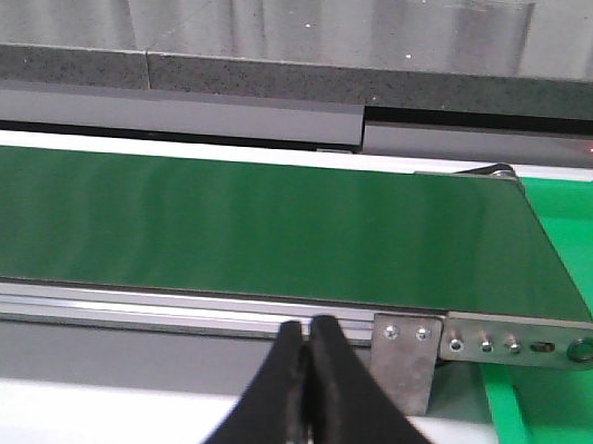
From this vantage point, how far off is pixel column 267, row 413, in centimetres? Approx. 7.8 cm.
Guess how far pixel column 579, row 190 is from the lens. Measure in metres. Approx. 0.469 m.
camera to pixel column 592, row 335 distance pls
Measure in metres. Approx. 0.263 m.
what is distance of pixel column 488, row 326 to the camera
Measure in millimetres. Approx. 266 mm.
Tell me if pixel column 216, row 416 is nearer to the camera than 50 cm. Yes.
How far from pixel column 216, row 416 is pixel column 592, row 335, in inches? Approx. 7.7 in.
